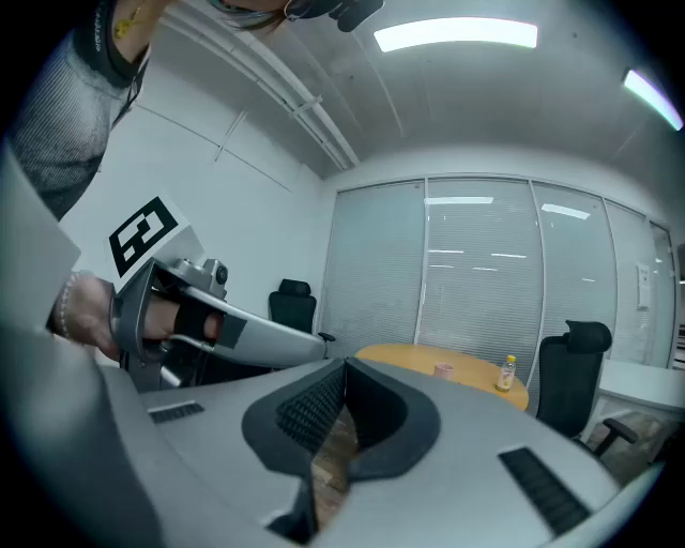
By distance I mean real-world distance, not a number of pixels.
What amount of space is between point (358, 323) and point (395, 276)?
61.2 centimetres

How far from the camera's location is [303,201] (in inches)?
74.37

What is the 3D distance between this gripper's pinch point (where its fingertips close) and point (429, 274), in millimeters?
1480

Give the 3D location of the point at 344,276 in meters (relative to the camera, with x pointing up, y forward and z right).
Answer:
(-0.011, 1.796, 0.021)

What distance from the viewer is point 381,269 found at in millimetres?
1594

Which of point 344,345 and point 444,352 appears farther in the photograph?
point 344,345

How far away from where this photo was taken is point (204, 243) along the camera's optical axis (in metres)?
1.056

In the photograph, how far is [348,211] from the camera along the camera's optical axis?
188.3cm

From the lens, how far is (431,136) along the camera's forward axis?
1438 mm

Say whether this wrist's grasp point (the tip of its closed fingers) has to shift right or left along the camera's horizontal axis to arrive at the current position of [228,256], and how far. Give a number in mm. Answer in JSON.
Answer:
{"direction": "left", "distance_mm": 974}

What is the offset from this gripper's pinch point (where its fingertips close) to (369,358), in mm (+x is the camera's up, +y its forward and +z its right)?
(-446, 809, 174)

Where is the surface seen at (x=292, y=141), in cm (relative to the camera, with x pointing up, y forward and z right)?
(165.4, 162.5, -61.0)

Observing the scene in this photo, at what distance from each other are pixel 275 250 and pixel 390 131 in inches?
85.51

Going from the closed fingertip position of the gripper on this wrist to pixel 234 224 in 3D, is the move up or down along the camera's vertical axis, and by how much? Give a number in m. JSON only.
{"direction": "up", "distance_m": 0.508}

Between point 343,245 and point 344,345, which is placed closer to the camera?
point 344,345

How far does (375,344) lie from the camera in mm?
1516

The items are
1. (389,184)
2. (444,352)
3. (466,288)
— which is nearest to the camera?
(444,352)

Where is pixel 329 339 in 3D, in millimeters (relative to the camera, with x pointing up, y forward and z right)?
(-623, 1513, -127)

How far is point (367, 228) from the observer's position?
68.04 inches

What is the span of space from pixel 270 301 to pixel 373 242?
1227mm

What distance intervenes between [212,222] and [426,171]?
6.892 feet

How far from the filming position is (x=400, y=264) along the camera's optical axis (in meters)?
1.503

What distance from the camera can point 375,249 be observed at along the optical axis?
165.3 cm

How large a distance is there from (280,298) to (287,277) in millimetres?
258

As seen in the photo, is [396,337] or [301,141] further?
[301,141]

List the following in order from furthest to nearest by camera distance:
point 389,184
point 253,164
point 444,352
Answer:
point 389,184, point 253,164, point 444,352

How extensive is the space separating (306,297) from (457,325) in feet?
5.006
